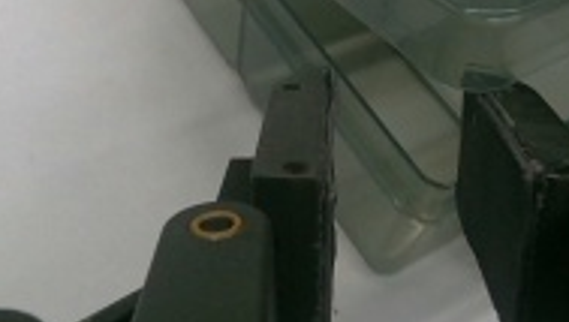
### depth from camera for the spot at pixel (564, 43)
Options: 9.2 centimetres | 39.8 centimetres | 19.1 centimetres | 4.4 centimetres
9.2 centimetres

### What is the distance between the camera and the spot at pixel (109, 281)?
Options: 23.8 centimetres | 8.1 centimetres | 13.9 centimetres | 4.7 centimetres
13.9 centimetres

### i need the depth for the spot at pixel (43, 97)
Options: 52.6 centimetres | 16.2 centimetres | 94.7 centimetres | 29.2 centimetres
16.2 centimetres

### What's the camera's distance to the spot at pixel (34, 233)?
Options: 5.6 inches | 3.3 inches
5.6 inches

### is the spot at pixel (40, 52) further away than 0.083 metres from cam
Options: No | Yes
Yes

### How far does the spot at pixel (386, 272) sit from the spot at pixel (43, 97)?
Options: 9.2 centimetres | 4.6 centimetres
9.2 centimetres

